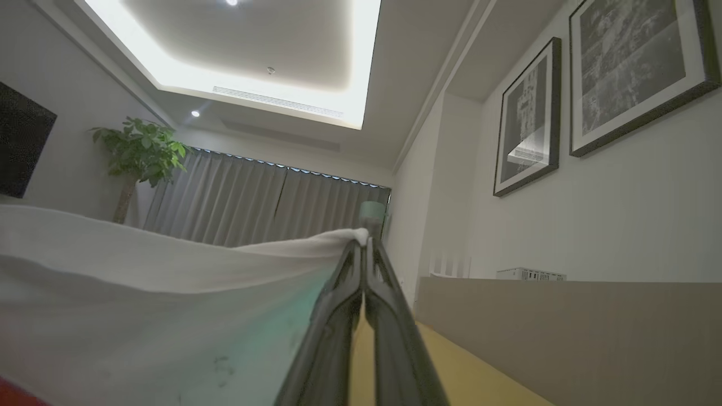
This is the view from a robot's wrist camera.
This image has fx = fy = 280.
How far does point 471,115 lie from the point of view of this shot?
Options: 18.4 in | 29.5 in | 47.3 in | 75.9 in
75.9 in
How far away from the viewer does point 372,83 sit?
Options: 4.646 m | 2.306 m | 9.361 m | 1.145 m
2.306 m
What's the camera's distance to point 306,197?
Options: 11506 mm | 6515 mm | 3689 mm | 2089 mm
3689 mm
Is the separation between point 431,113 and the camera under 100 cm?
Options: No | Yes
No
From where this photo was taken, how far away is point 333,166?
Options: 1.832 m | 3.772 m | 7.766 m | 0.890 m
3.772 m
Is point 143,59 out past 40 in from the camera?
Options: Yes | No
Yes
